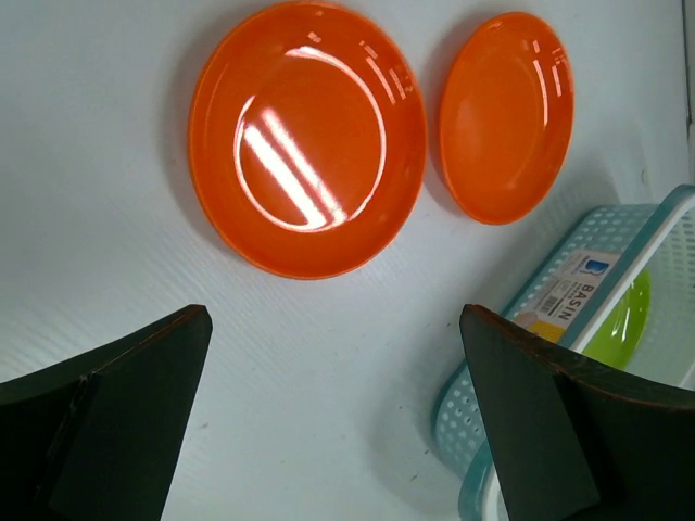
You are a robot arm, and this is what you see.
The 3D distance between the surface at column 465, row 208 and the surface at column 548, row 112 comes to 11.8 centimeters.
How much farther the surface at column 653, row 43 is than the surface at column 548, row 112 from the camera: 7.2 centimeters.
The depth of the surface at column 241, row 131 is 22.1 centimeters.
Between the surface at column 173, row 192 and the surface at column 465, row 208, the greater distance from the camera belongs to the surface at column 465, row 208.
The camera sees the surface at column 130, row 500 at a depth of 9.8 centimeters.
The surface at column 130, row 271 appears at a camera distance of 21.5 centimeters.
The distance of the surface at column 241, row 131 from the surface at column 653, row 43 is about 43.3 centimeters.
distance from the surface at column 130, row 500 to the surface at column 173, row 192 is roughly 15.5 centimeters
